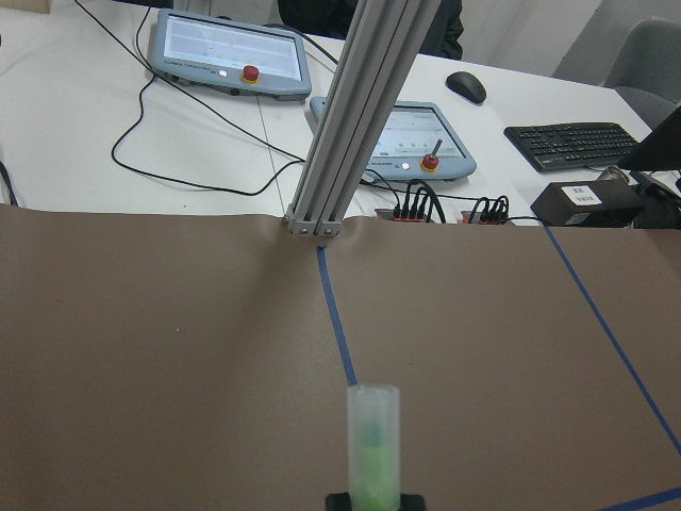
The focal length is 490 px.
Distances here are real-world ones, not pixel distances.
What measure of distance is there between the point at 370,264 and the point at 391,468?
0.49m

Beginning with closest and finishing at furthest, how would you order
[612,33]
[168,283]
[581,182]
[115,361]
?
1. [115,361]
2. [168,283]
3. [581,182]
4. [612,33]

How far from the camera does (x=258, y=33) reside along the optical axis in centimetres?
105.2

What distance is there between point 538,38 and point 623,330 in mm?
1940

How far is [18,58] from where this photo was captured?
0.83 metres

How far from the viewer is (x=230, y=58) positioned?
3.164 ft

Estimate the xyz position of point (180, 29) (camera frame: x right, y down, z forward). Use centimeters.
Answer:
(-31.7, -45.2, 97.6)

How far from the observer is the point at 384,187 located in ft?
2.91

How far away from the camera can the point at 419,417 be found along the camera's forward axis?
514mm

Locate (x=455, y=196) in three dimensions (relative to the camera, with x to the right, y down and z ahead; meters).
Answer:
(0.222, -0.118, 0.952)

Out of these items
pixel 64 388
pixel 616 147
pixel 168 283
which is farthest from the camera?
pixel 616 147

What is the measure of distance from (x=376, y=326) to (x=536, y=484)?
23.2 centimetres

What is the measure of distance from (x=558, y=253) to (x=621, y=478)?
333 mm

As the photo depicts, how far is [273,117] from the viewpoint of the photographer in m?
0.94

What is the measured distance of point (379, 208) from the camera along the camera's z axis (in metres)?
0.86

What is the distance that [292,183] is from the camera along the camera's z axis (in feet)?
2.75

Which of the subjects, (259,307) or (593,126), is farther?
(593,126)

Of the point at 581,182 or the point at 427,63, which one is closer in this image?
the point at 581,182

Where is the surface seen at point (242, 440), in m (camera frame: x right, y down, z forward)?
(-0.089, 0.165, 0.447)

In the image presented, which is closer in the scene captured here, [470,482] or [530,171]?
[470,482]

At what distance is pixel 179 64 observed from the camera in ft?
2.97

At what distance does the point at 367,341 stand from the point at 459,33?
1.36 m

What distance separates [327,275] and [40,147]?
48.0cm
